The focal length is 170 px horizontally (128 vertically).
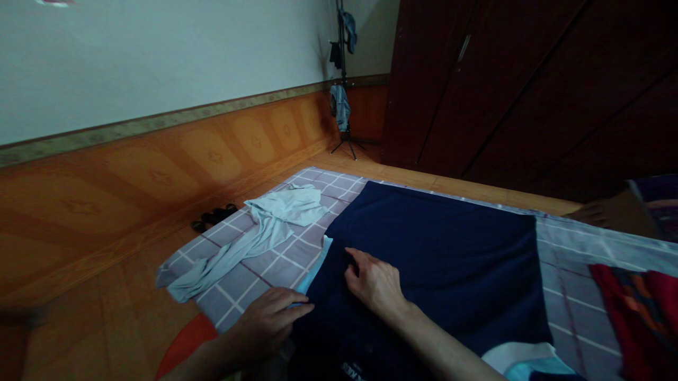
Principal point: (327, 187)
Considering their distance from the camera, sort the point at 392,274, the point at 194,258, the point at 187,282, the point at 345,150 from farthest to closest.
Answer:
the point at 345,150 → the point at 194,258 → the point at 187,282 → the point at 392,274

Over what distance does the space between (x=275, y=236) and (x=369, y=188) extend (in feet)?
1.059

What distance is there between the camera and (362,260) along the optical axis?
0.264m

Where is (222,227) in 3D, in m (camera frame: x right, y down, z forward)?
(-0.297, 0.149, 0.467)

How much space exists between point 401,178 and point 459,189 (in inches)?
18.13

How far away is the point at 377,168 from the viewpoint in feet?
5.747

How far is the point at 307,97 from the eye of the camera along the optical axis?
1.676 metres

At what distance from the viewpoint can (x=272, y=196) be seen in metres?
0.486

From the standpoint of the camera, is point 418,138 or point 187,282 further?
point 418,138

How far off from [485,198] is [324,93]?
200.5cm

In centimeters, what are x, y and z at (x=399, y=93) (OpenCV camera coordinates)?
(50.9, -89.7, 117.3)

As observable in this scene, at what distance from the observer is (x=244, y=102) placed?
1273 millimetres

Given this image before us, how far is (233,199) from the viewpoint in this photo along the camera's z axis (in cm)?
161.8

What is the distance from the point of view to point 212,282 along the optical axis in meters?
0.336

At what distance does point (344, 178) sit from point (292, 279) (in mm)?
402

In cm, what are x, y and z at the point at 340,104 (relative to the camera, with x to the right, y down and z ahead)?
(11.4, -99.7, 149.0)

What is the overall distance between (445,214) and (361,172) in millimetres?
1295

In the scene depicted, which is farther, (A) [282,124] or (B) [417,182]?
(A) [282,124]

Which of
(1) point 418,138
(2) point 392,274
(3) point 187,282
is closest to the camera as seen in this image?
(2) point 392,274

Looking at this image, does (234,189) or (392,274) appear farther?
(234,189)

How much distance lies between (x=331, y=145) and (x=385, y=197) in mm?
1938

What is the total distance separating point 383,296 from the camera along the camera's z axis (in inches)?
9.13

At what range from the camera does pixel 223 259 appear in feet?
1.191
